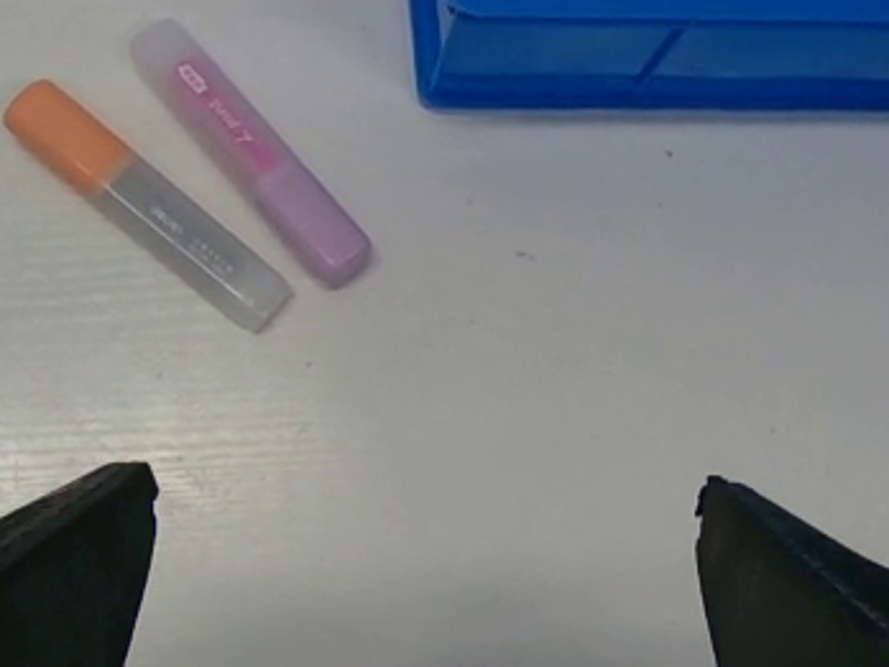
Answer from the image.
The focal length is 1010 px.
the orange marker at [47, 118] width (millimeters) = 24
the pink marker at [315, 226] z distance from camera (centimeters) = 36.5
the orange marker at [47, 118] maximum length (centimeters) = 11.6
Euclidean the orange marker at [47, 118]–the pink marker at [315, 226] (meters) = 0.100
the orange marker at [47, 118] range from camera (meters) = 0.350
